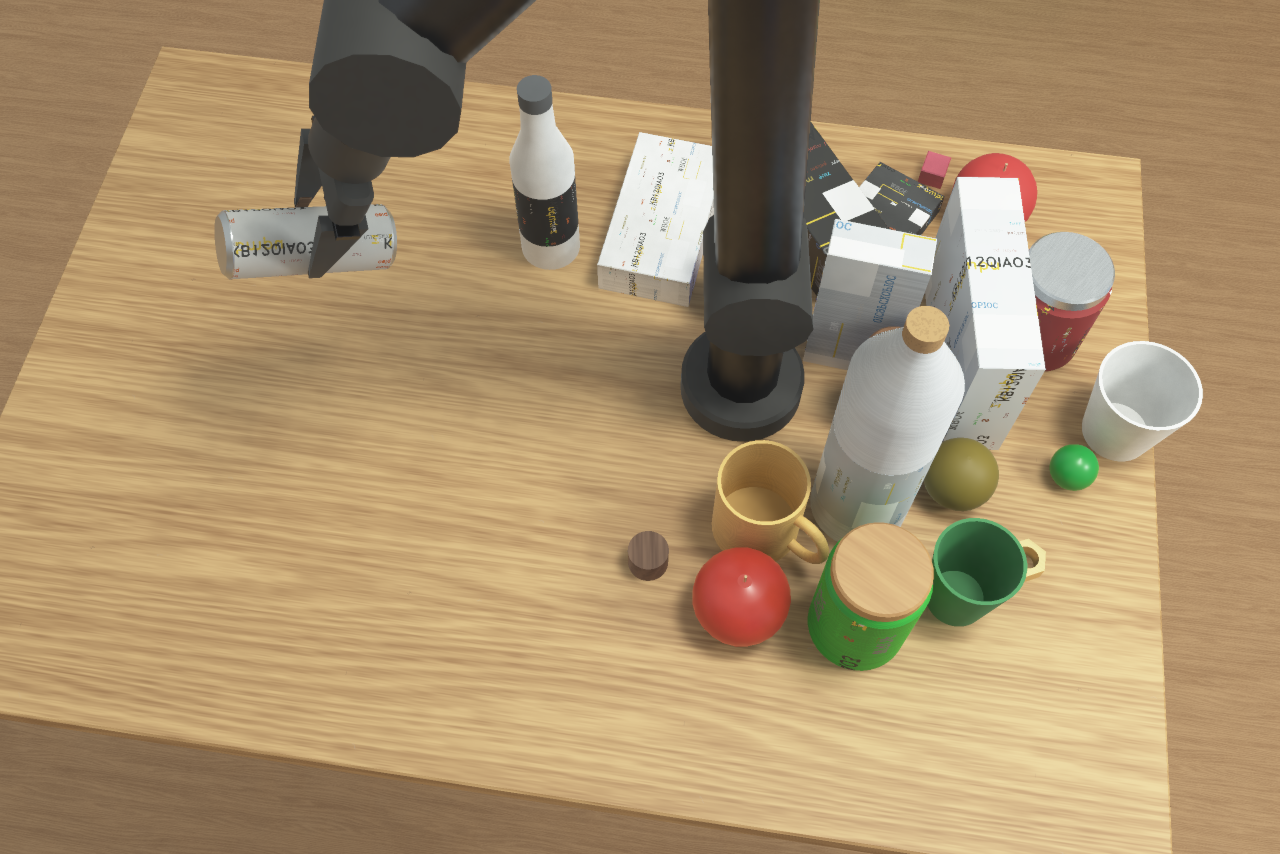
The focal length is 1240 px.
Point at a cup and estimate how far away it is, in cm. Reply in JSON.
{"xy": [975, 570], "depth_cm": 109.5}
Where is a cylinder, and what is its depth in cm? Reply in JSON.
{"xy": [648, 555], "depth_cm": 108.8}
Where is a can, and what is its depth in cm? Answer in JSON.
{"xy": [292, 242], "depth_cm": 95.8}
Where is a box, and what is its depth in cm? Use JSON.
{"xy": [659, 221], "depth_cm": 123.6}
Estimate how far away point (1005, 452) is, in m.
1.167
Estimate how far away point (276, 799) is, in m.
1.931
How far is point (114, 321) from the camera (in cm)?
123.3
